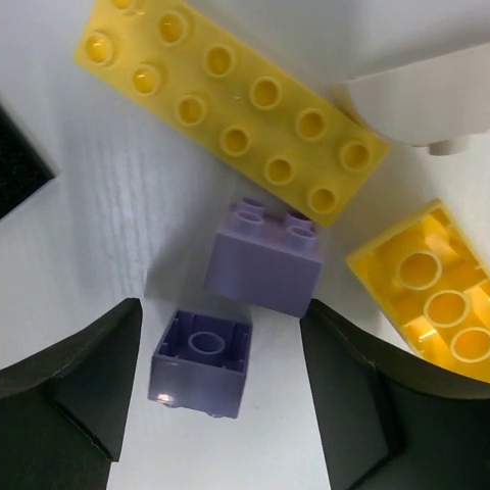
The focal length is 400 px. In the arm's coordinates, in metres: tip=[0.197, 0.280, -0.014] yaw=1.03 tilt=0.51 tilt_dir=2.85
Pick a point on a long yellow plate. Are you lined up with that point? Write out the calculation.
Long yellow plate: at (231, 102)
Where the gripper would land: (222, 302)
Gap right in the image ≈ 0.005 m
Gap up in the image ≈ 0.072 m
Image right, in the arm's axes = (cos(yaw), sin(yaw)) = (cos(1.03), sin(1.03)) = (0.515, 0.857)
Image up, in the arm's axes = (-sin(yaw), cos(yaw)) = (-0.857, 0.515)
Move = gap right × image right + gap up × image up = 0.005 × (0.515, 0.857) + 0.072 × (-0.857, 0.515) = (-0.059, 0.041) m
Goal = tip + move = (0.197, 0.280) + (-0.059, 0.041) = (0.138, 0.321) m
Distance to move = √((-0.059)² + 0.041²) = 0.072 m
Lined up (within 0.02 m)? 0.072 ≥ 0.02, so no
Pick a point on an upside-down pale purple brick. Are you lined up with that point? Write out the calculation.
Upside-down pale purple brick: at (202, 363)
Where the gripper would land: (222, 302)
Gap right in the image ≈ -0.002 m
Gap up in the image ≈ -0.010 m
Image right, in the arm's axes = (cos(yaw), sin(yaw)) = (cos(1.03), sin(1.03)) = (0.515, 0.857)
Image up, in the arm's axes = (-sin(yaw), cos(yaw)) = (-0.857, 0.515)
Move = gap right × image right + gap up × image up = -0.002 × (0.515, 0.857) + (-0.010) × (-0.857, 0.515) = (0.008, -0.007) m
Goal = tip + move = (0.197, 0.280) + (0.008, -0.007) = (0.205, 0.273) m
Distance to move = √(0.008² + (-0.007)²) = 0.011 m
Lined up (within 0.02 m)? 0.011 < 0.02, so yes
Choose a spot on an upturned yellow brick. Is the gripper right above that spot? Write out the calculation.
Upturned yellow brick: at (445, 296)
Where the gripper would land: (222, 302)
Gap right in the image ≈ 0.071 m
Gap up in the image ≈ 0.017 m
Image right, in the arm's axes = (cos(yaw), sin(yaw)) = (cos(1.03), sin(1.03)) = (0.515, 0.857)
Image up, in the arm's axes = (-sin(yaw), cos(yaw)) = (-0.857, 0.515)
Move = gap right × image right + gap up × image up = 0.071 × (0.515, 0.857) + 0.017 × (-0.857, 0.515) = (0.022, 0.070) m
Goal = tip + move = (0.197, 0.280) + (0.022, 0.070) = (0.219, 0.350) m
Distance to move = √(0.022² + 0.070²) = 0.073 m
Lined up (within 0.02 m)? 0.073 ≥ 0.02, so no
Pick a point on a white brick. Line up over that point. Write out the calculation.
White brick: at (445, 97)
Where the gripper would land: (222, 302)
Gap right in the image ≈ 0.058 m
Gap up in the image ≈ 0.073 m
Image right, in the arm's axes = (cos(yaw), sin(yaw)) = (cos(1.03), sin(1.03)) = (0.515, 0.857)
Image up, in the arm's axes = (-sin(yaw), cos(yaw)) = (-0.857, 0.515)
Move = gap right × image right + gap up × image up = 0.058 × (0.515, 0.857) + 0.073 × (-0.857, 0.515) = (-0.033, 0.087) m
Goal = tip + move = (0.197, 0.280) + (-0.033, 0.087) = (0.164, 0.367) m
Distance to move = √((-0.033)² + 0.087²) = 0.093 m
Lined up before the move (within 0.02 m)? 0.093 ≥ 0.02, so no
